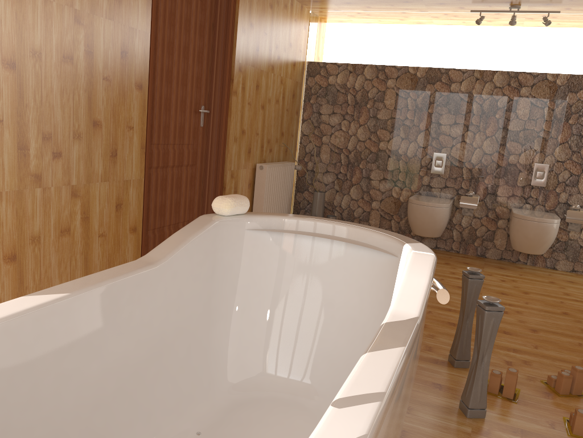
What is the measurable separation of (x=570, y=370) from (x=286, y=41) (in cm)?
356

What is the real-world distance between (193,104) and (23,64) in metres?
1.59

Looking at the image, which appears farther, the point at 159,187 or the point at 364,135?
the point at 364,135

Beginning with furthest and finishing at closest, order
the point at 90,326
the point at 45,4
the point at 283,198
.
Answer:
the point at 283,198, the point at 45,4, the point at 90,326

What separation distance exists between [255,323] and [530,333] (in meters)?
1.82

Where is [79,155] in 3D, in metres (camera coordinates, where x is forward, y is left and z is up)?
(2.53, 1.06, 0.32)

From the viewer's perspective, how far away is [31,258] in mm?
2356

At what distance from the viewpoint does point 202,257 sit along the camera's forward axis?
178 centimetres

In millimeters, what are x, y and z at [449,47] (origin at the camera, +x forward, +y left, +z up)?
(4643, -1453, 1573)

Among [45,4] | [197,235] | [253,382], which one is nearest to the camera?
[197,235]

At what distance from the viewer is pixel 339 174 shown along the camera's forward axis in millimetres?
5191

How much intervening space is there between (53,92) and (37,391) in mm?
1607

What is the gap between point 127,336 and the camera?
4.75ft

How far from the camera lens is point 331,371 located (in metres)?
1.91

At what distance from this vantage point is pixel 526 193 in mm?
4568

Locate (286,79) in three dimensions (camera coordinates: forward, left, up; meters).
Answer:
(4.78, 0.05, 1.32)

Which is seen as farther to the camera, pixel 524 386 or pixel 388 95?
pixel 388 95

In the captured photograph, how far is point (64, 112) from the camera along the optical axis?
94.6 inches

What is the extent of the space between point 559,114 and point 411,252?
11.6ft

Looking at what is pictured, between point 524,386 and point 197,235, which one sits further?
point 524,386

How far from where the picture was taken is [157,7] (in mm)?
3154

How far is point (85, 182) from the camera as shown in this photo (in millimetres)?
2596

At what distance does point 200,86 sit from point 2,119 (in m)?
1.80
